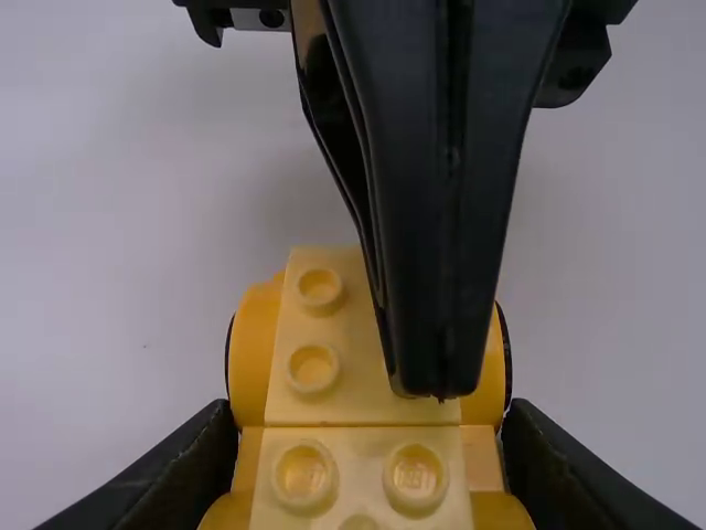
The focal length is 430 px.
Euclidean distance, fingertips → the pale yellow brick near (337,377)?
1.1in
